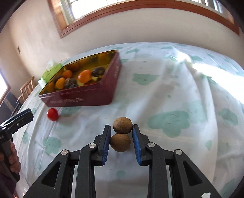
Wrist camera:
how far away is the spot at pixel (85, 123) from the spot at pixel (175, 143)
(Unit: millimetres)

152

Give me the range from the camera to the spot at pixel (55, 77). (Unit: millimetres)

271

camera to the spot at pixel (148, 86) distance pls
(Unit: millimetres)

185

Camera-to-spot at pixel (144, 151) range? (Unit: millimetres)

69

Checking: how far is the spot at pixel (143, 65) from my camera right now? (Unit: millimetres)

248

